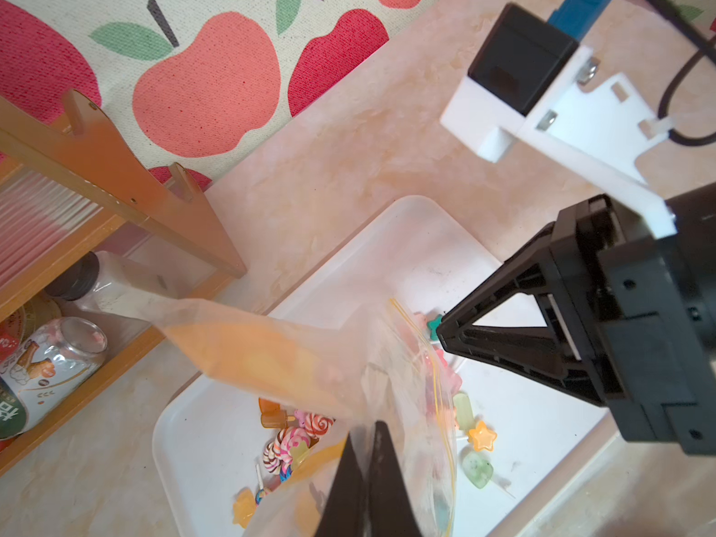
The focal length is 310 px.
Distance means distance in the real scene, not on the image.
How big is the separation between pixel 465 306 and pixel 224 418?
0.914ft

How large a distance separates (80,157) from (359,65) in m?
0.362

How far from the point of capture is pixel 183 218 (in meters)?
0.294

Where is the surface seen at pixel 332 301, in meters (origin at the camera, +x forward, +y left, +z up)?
(0.329, 0.027, -0.033)

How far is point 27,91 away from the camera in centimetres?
29.2

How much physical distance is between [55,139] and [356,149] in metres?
0.282

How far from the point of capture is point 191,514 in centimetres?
29.6

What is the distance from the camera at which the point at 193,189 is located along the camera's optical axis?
0.395m

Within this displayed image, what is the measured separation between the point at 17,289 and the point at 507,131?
1.044 ft

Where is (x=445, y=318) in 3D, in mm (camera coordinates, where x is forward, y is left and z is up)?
(176, -51, -27)

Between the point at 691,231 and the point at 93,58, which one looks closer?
the point at 691,231

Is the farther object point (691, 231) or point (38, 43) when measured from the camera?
point (38, 43)

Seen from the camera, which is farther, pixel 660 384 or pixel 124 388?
pixel 124 388

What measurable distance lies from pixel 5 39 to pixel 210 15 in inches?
6.84

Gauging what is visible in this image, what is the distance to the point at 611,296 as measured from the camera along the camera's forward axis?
0.104m

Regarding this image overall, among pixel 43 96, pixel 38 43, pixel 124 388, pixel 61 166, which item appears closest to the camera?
pixel 61 166

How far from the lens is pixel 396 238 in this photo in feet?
1.096

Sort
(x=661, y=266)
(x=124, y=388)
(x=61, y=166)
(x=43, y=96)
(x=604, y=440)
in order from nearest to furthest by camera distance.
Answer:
1. (x=661, y=266)
2. (x=61, y=166)
3. (x=604, y=440)
4. (x=43, y=96)
5. (x=124, y=388)

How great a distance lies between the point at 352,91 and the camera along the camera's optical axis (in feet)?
1.383

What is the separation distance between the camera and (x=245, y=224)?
0.393 meters

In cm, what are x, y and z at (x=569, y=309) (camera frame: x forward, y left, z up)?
(11.7, -8.2, -1.5)

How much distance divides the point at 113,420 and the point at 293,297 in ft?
0.796

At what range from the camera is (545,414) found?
0.255 m
